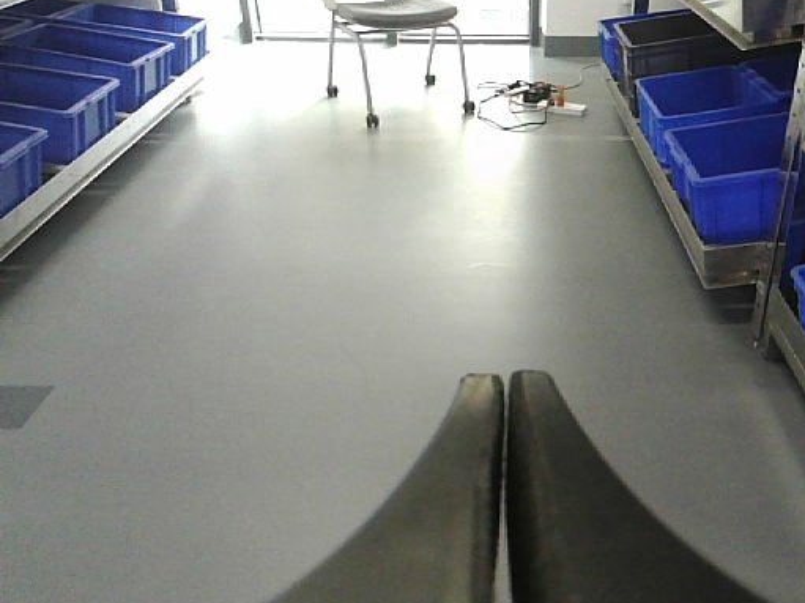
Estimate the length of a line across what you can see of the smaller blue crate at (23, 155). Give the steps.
Physical span ≈ 19.7 cm
Edges: (23, 126), (23, 200)
Span in the image = 200 - 126 = 74 px
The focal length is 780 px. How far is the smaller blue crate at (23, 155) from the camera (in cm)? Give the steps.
Distance from the camera = focal length * physical span / span in the image = 780 * 19.7 / 74 = 207.6 cm
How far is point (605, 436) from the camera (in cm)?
153.0
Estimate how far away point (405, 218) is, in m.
2.48
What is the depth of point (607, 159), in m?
2.93
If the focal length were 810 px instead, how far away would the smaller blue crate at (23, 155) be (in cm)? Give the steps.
Distance from the camera = focal length * physical span / span in the image = 810 * 19.7 / 74 = 215.6 cm
